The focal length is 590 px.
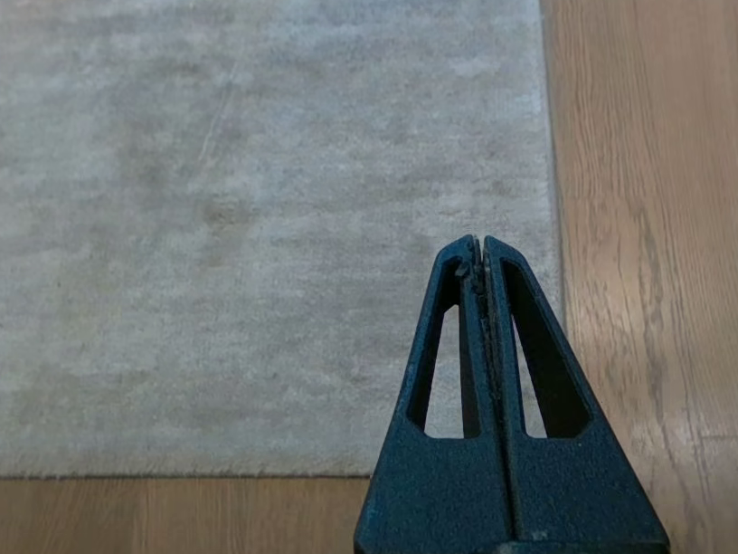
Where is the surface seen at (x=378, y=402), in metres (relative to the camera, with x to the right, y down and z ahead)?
(0.013, 0.148, 0.684)

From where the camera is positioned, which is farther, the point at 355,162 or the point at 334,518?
the point at 355,162

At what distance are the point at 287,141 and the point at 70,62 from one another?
37.4 centimetres

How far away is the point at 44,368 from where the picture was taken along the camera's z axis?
769mm

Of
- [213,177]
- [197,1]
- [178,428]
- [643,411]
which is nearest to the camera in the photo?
[643,411]

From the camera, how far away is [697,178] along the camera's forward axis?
720 millimetres

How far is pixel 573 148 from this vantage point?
762 mm

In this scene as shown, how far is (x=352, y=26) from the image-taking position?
34.54 inches

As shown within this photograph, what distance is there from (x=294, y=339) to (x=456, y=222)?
25.0 cm

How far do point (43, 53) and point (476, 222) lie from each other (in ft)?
2.343

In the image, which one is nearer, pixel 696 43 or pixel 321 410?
pixel 321 410

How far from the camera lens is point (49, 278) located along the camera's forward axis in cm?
80.9

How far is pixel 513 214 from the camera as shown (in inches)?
28.98

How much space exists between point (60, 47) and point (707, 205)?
0.965 metres

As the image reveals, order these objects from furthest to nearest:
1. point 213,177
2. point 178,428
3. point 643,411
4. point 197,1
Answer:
point 197,1 > point 213,177 > point 178,428 > point 643,411

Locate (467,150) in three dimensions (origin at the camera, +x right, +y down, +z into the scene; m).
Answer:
(0.133, -0.168, 0.779)

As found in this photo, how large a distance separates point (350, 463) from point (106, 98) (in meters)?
0.638

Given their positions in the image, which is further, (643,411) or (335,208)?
(335,208)

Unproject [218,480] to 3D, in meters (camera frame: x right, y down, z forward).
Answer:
(-0.175, 0.240, 0.701)

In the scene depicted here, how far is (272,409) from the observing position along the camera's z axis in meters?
0.705

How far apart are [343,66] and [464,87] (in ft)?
0.589

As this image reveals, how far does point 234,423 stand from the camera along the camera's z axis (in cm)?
70.9

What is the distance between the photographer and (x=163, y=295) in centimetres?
77.8
